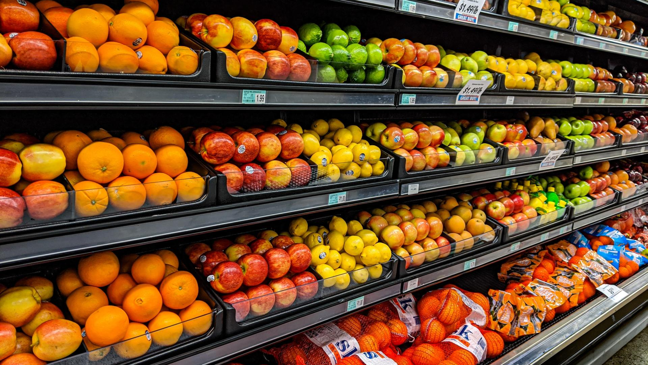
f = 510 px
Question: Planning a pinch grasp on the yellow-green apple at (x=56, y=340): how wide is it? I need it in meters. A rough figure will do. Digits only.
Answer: 0.08

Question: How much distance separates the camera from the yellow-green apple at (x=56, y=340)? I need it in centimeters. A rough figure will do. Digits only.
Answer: 80

